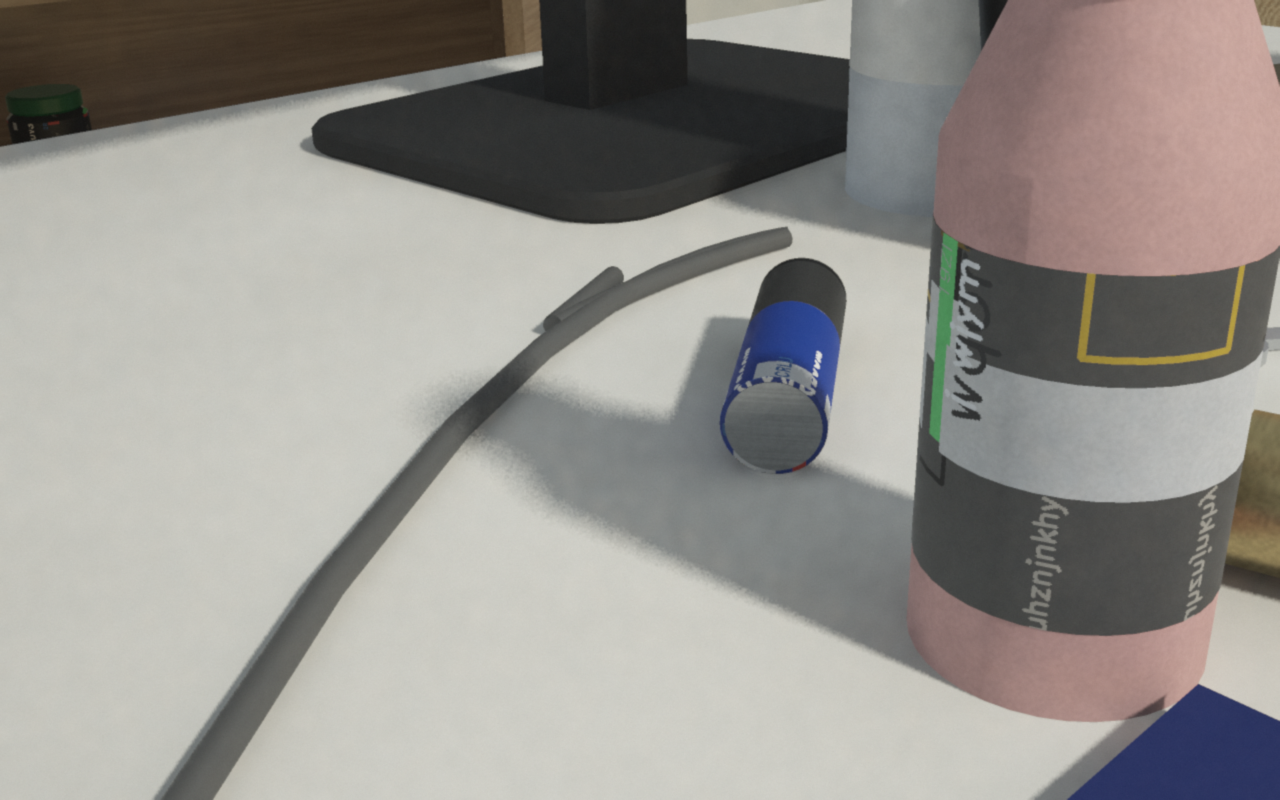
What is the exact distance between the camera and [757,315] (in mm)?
296

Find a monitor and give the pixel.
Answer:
[608, 118]

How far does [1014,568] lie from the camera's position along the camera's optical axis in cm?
19.0

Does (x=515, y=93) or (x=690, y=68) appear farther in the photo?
(x=690, y=68)

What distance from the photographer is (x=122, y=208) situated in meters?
0.446

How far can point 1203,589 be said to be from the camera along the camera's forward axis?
193 millimetres

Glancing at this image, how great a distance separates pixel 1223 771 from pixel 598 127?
354 mm

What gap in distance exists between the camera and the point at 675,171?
0.432 m

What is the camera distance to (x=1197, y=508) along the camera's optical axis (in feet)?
0.605

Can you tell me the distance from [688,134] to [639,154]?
30 mm

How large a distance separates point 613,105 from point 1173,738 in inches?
14.93

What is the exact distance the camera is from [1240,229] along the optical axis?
0.168 meters

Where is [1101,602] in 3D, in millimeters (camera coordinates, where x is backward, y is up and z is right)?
(-188, -28, 64)

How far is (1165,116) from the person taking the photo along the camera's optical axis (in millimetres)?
163

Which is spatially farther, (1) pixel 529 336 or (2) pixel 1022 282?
(1) pixel 529 336

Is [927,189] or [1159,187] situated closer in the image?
[1159,187]

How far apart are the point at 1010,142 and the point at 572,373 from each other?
0.521 ft

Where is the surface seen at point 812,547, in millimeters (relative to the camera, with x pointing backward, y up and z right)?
(-242, -26, 31)
